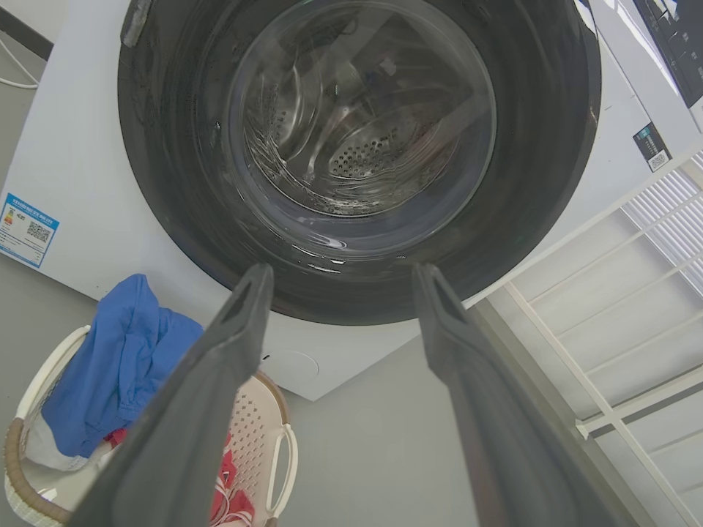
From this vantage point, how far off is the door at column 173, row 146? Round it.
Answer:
It's about 38 cm away.
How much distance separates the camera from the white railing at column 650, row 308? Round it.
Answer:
The camera is 163 cm from the white railing at column 650, row 308.
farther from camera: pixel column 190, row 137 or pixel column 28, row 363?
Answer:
Pixel column 28, row 363, I'd say.
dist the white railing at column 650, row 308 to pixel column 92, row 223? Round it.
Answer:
210 cm or so.
